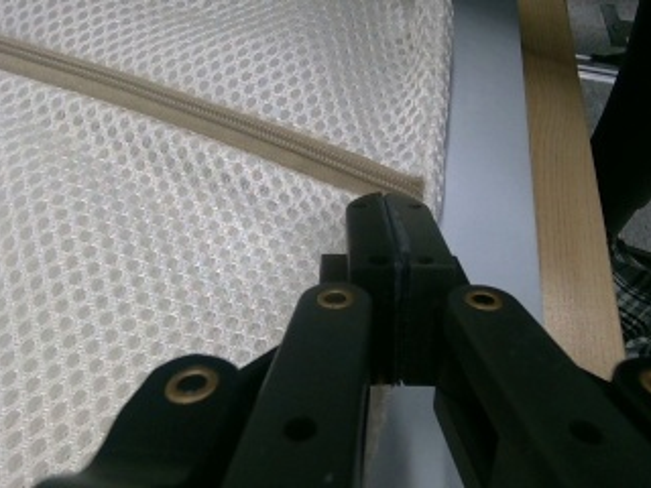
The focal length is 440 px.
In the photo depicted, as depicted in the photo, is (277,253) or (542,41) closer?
(277,253)

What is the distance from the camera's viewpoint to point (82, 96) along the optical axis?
13.5 cm

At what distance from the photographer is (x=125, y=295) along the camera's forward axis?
0.358 ft

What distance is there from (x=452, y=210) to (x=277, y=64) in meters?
0.073

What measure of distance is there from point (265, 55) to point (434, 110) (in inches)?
2.27

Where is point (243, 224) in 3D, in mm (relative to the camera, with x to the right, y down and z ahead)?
(-21, -5, 114)

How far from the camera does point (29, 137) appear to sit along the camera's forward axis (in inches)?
5.13

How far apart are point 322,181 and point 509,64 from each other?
0.330 feet

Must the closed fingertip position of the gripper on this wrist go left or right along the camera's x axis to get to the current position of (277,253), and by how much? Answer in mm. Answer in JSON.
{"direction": "left", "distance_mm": 29}

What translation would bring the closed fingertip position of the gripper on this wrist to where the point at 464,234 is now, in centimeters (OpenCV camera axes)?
(2.3, -0.5, 1.5)

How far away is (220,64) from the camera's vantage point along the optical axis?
142mm

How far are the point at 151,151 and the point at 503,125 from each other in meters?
0.113

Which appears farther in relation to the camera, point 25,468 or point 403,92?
point 403,92

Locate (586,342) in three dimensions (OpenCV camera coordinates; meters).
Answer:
(0.076, 0.029, 0.122)

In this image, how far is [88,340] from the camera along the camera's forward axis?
0.341ft

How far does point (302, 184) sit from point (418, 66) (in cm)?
6.8

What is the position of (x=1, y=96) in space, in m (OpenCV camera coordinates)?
(-0.096, -0.044, 0.137)

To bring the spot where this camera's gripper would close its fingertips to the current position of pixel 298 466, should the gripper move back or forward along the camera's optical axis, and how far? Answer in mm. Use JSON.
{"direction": "back", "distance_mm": 67}

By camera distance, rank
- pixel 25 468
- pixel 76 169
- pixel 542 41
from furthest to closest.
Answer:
pixel 542 41
pixel 76 169
pixel 25 468

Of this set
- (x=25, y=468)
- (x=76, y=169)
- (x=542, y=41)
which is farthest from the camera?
(x=542, y=41)

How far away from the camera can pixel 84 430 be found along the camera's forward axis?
95 millimetres

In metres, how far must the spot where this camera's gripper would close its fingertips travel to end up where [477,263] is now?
0.028

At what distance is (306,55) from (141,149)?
6.1cm

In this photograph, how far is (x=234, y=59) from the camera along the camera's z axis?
0.143m

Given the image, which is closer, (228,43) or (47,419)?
(47,419)

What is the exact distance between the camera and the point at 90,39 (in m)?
0.146

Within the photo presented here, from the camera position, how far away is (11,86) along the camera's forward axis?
0.139 metres
